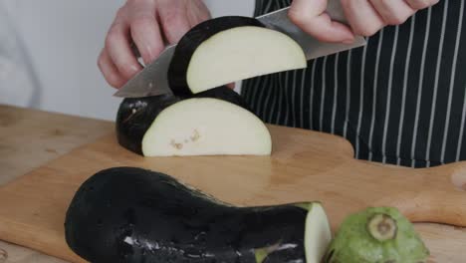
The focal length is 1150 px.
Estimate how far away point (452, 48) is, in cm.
82.8
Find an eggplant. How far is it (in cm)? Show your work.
Position in the image: (192, 127)
Edge pixels: (116, 123), (268, 131)
Span in the image = sqrt((268 - 116)^2 + (131 - 123)^2) = 152 px
True span: about 10.5 cm
Depth = focal length * true span / span in the image = 1150 * 10.5 / 152 = 79.4 cm
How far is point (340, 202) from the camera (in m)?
0.724
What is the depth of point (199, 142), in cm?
79.6
